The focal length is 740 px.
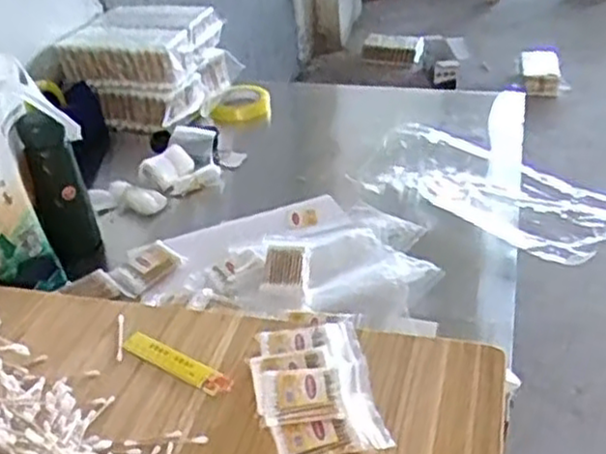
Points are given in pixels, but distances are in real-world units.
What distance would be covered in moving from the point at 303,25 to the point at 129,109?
162.7 centimetres

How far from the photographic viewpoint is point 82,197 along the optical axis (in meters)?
1.071

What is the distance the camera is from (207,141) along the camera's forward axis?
129.4 cm

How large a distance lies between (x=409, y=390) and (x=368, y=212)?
433 millimetres

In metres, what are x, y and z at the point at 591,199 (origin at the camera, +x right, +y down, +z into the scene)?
(0.426, -0.041, 1.068)

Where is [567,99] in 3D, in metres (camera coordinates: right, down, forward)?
(0.873, -0.419, 2.392)

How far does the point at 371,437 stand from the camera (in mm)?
682

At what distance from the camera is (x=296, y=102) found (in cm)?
145.3

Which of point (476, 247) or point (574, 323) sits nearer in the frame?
point (476, 247)

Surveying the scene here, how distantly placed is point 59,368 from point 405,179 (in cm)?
62.2

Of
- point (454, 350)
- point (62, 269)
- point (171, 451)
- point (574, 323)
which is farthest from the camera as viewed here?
point (574, 323)

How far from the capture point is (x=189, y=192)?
1.219m

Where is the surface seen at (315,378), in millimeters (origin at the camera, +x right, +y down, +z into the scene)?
(12, 147, 713)

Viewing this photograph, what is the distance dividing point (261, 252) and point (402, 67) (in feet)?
6.180

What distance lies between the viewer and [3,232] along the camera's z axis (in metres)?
0.927

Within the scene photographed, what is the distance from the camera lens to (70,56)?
1.340 metres

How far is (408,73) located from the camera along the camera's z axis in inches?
108.08

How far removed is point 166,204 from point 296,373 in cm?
54.5

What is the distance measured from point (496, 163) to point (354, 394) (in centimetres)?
59.4

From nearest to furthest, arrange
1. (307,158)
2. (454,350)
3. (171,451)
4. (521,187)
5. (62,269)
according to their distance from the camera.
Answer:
(171,451) → (454,350) → (62,269) → (521,187) → (307,158)

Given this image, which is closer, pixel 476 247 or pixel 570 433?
pixel 476 247

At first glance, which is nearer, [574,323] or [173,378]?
[173,378]

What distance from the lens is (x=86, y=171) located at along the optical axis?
58.95 inches
